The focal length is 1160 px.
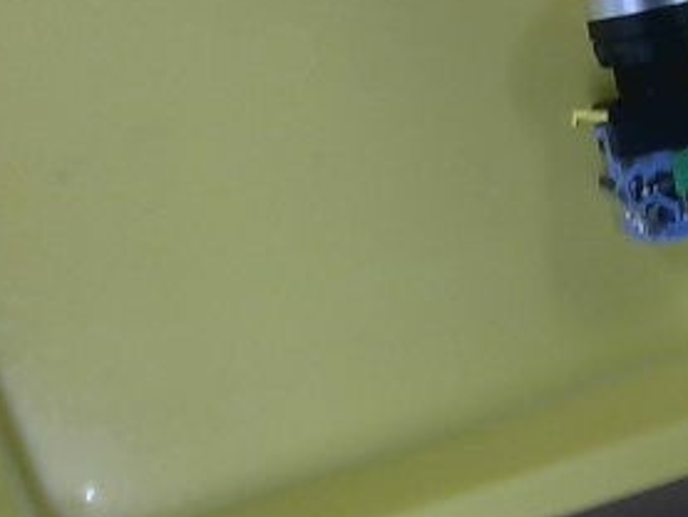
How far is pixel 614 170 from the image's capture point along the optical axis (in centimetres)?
28.7

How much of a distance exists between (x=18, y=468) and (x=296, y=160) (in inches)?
4.47

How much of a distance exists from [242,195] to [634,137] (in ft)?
0.35

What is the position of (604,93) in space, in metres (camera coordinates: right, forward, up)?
(0.070, 0.306, 0.045)

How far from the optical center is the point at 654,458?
28.9cm

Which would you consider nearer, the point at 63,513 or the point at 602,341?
the point at 602,341

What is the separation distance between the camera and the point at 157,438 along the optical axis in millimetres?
331

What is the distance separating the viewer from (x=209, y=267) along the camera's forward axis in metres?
0.32

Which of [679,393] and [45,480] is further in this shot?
[45,480]

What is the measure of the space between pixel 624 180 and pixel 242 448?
5.12 inches

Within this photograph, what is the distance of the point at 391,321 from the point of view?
320 mm

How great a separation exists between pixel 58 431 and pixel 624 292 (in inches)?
6.29

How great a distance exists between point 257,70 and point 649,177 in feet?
0.35

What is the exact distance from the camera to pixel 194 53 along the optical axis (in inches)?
12.40

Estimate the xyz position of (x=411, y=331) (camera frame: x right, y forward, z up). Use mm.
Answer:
(18, 320, -20)

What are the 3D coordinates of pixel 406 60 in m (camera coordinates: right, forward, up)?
(0.017, 0.310, 0.053)

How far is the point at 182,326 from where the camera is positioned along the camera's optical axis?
12.81 inches

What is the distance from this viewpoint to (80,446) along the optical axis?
333 millimetres

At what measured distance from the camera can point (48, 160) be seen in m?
0.32

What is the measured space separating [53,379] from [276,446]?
6.3 cm

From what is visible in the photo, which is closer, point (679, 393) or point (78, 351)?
point (679, 393)
